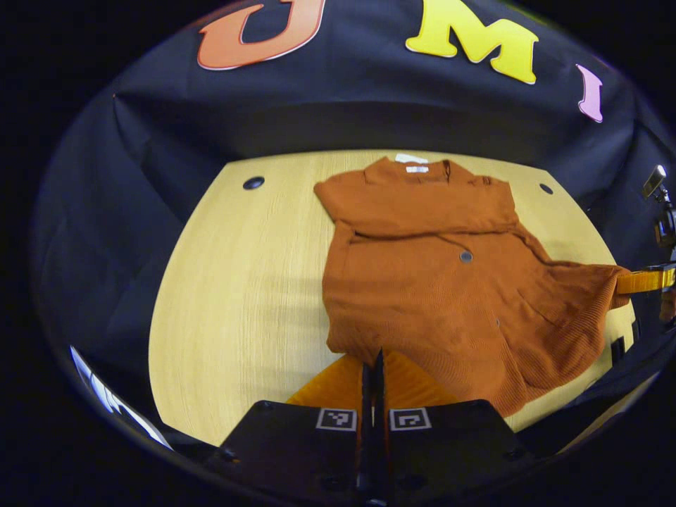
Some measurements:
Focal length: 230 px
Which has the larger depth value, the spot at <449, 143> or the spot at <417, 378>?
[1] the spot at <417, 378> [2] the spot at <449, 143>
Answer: 2
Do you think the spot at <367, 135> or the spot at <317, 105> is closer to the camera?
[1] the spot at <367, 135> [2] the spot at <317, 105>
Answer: 2
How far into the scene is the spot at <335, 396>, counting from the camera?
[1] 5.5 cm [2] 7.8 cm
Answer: 2
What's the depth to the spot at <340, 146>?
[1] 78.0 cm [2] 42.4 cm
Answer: 2
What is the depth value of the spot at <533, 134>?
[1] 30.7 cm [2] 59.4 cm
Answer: 1
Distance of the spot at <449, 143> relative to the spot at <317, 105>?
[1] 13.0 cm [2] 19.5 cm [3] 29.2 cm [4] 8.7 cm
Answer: 3
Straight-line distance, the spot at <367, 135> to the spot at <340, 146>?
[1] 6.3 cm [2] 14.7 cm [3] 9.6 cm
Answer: 1
